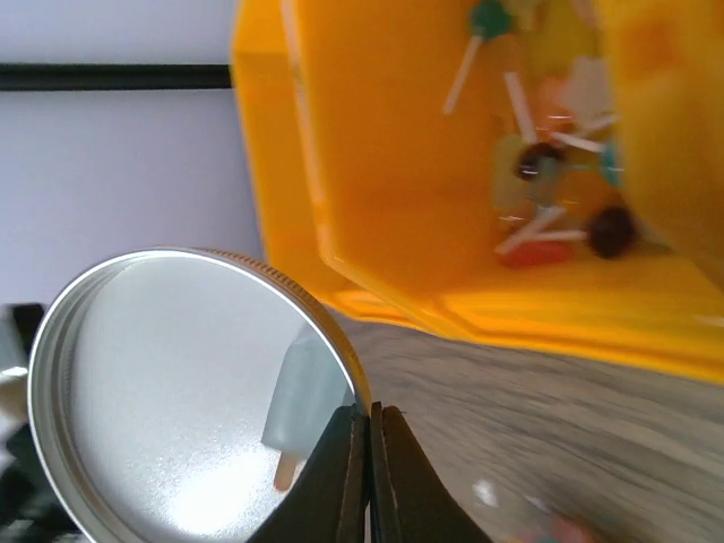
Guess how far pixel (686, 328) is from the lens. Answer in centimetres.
8.8 centimetres

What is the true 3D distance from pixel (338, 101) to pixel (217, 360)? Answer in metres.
0.094 metres

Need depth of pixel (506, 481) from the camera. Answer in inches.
8.6 inches

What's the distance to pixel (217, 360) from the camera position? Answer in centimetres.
10.3 centimetres

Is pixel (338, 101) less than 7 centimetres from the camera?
no

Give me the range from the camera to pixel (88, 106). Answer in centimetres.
66.1 centimetres

